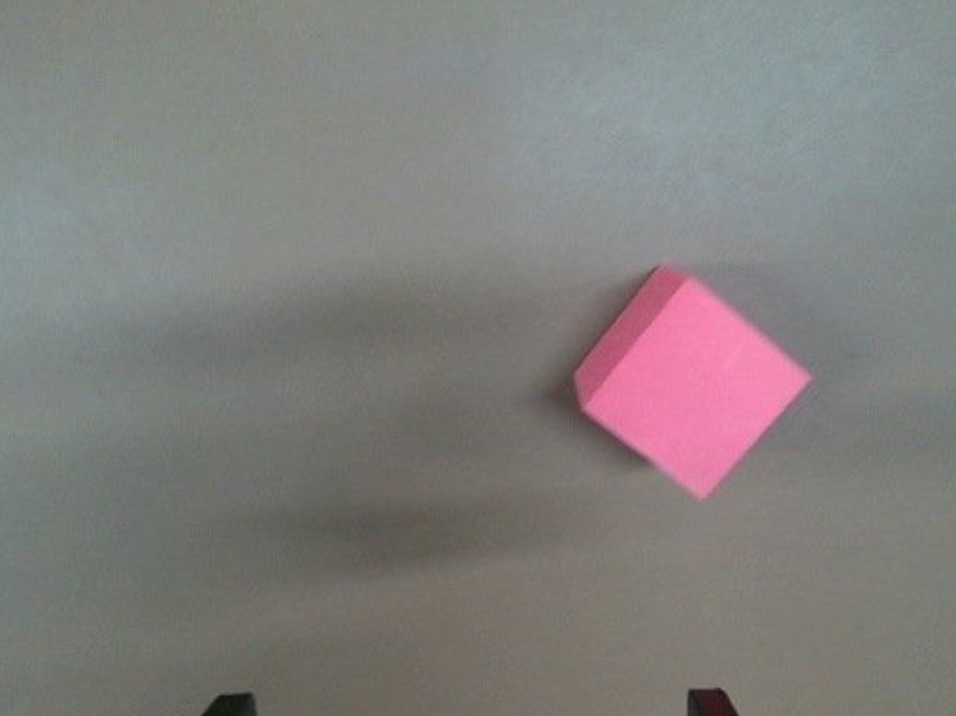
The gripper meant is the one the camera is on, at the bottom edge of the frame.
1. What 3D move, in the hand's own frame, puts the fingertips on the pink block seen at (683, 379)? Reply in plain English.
6.9 cm right, 6.8 cm up and 10.3 cm forward to reach the pink block seen at (683, 379).
